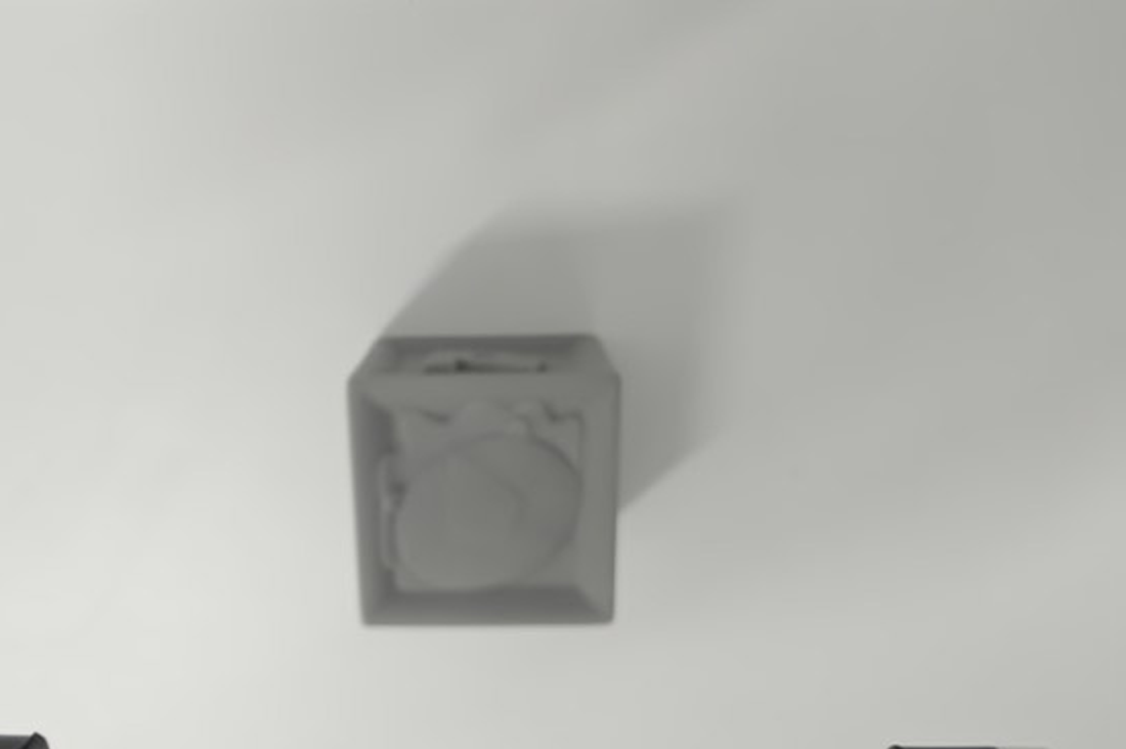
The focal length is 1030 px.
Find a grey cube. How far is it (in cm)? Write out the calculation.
Position in the image: (486, 490)
Endpoints: (355, 479), (617, 479)
Apparent span = 617 − 355 = 262 px
Physical span ≈ 5.3 cm
Depth = focal length × physical span / apparent span = 1030 × 5.3 / 262 = 20.8 cm
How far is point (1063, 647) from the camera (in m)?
0.28
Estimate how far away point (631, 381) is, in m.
0.26
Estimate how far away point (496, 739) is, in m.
0.28
